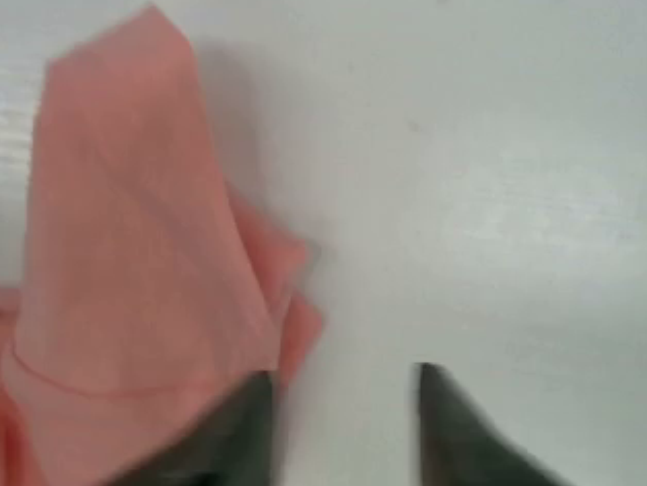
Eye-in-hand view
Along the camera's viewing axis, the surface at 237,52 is 31 centimetres out.
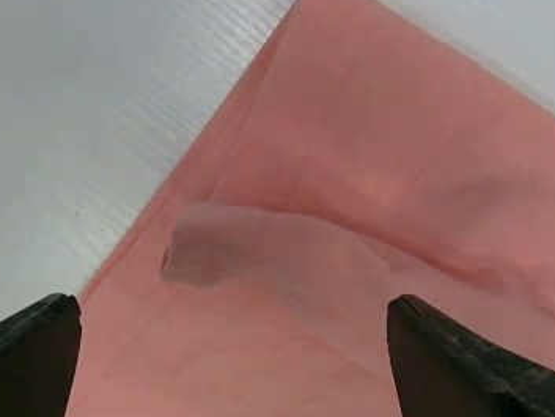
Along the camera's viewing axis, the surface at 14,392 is 11 centimetres out.
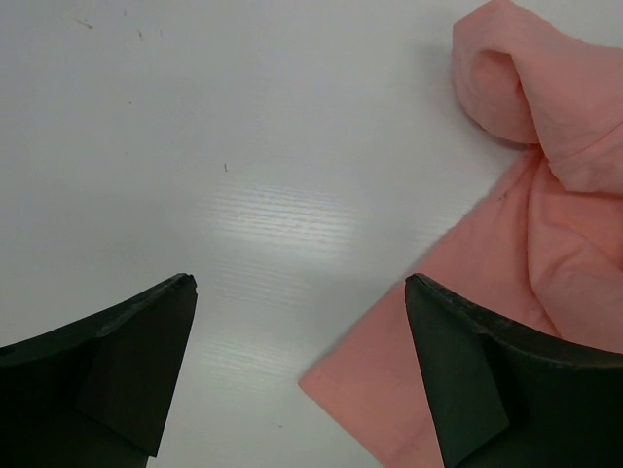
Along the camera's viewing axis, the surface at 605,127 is 23 centimetres out.
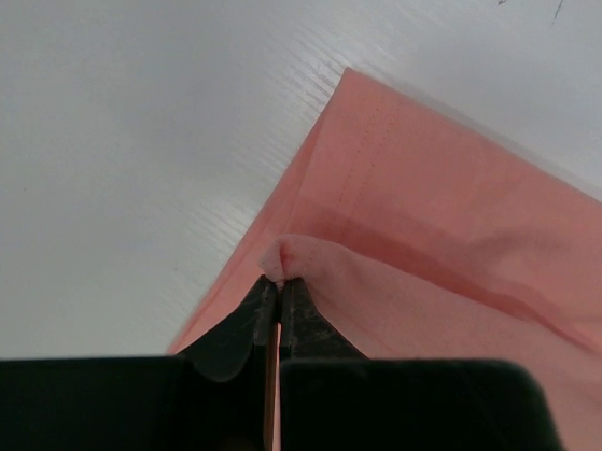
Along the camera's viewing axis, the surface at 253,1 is 16 centimetres out.
